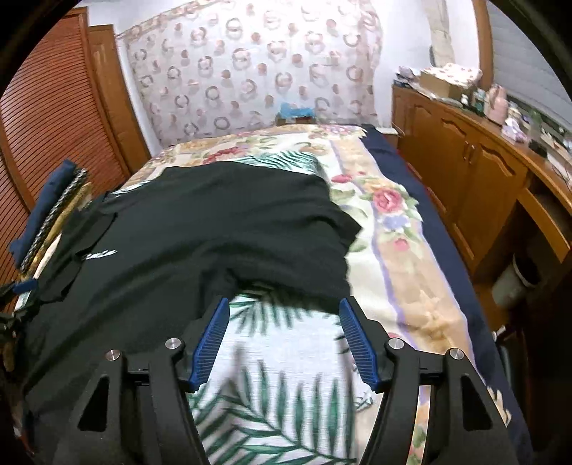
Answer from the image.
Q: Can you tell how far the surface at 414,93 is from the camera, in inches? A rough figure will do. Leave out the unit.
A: 44
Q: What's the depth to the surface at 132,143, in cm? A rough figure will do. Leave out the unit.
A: 166
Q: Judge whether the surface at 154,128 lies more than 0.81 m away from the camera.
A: yes
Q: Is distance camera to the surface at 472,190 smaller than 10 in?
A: no
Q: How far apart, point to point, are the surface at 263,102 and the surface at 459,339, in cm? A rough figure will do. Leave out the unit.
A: 205
